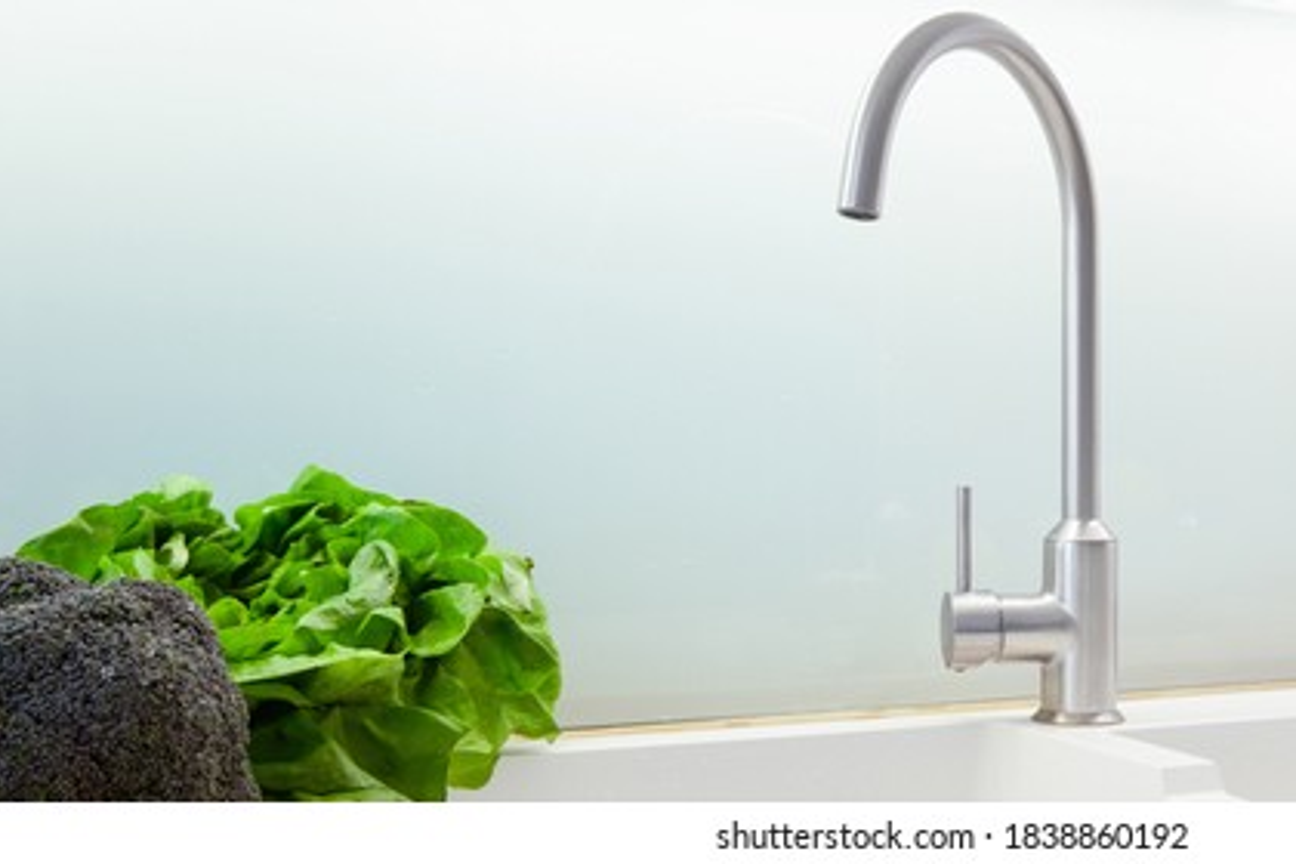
The green lettuce located at [340, 627] to point [689, 594], how far? No need to be exact.
Just about 0.3 m.
Work out how far the green lettuce is from the camera's viewpoint. No need to be exact.
Roughly 1.3 m from the viewpoint.
Next: the broccoli or point [621, 100], which is closer to the camera?
The broccoli, by the look of it.
